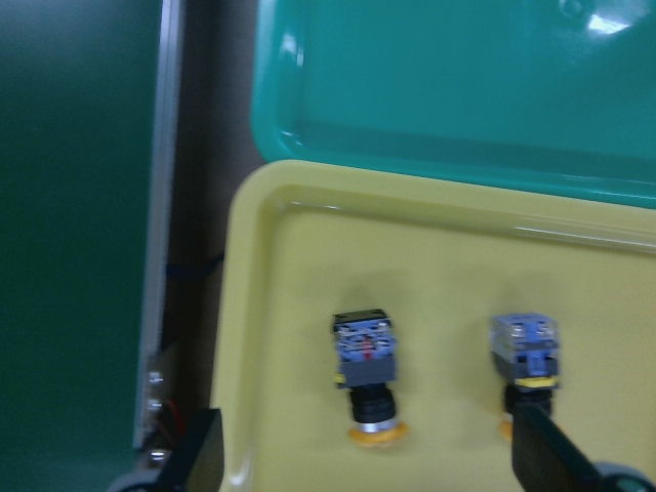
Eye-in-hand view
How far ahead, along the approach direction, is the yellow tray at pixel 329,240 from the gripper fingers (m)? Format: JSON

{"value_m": 0.147}

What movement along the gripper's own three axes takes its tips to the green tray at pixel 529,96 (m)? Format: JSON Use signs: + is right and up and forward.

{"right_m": 0.114, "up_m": 0.140, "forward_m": 0.153}

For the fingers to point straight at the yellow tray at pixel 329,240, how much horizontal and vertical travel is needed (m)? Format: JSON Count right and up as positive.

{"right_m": -0.013, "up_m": 0.049}

